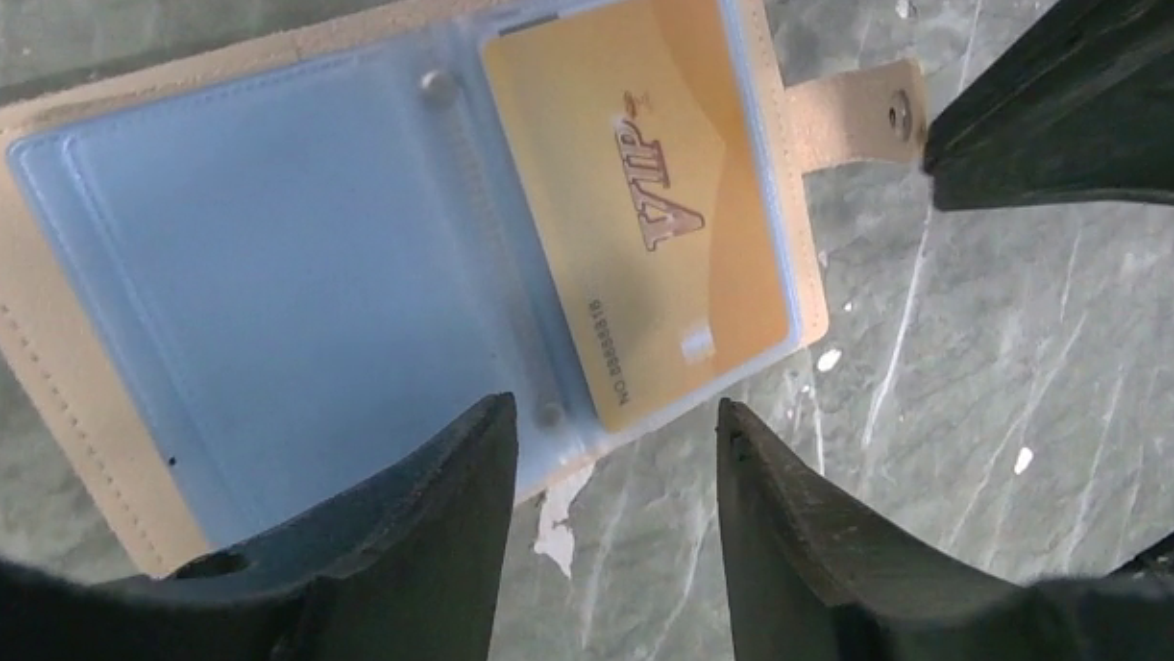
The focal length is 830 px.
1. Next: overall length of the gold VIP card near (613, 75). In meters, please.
around 0.086 metres
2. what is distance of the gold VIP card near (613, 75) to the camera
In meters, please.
around 0.168 metres
